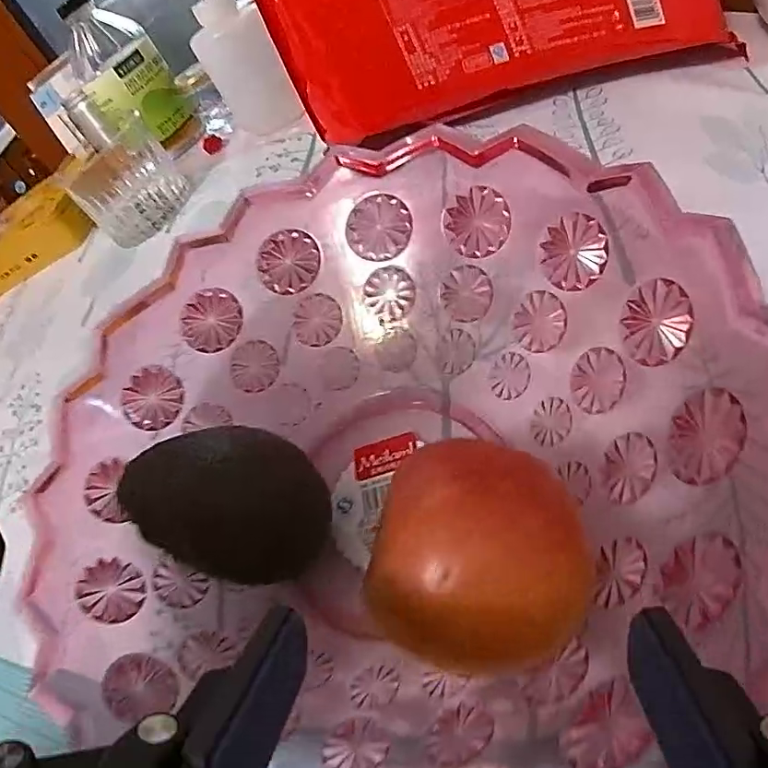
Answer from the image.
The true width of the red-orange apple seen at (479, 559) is 60 millimetres.
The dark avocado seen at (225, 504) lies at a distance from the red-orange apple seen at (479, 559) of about 89 millimetres.
